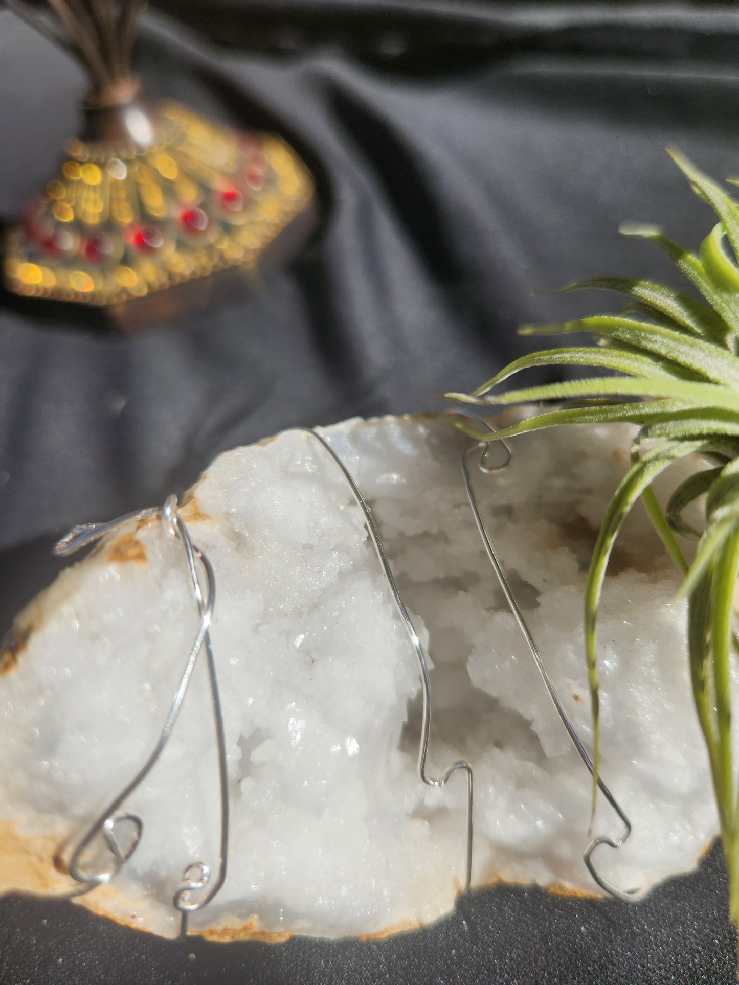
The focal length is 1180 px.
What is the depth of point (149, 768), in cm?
14.1
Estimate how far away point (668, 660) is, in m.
0.143
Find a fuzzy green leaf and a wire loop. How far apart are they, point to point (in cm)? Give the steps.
Fuzzy green leaf: pixel (602, 556), depth ≈ 12.9 cm
Wire loop: pixel (537, 658), depth ≈ 14.4 cm
Offset across the image ≈ 1.4 cm
Depth offset = 14.4 − 12.9 = 1.5 cm
Total distance = √(offset across the image² + depth offset²) = √(1.4² + 1.5²) = 2.1 cm
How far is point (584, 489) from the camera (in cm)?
15.8
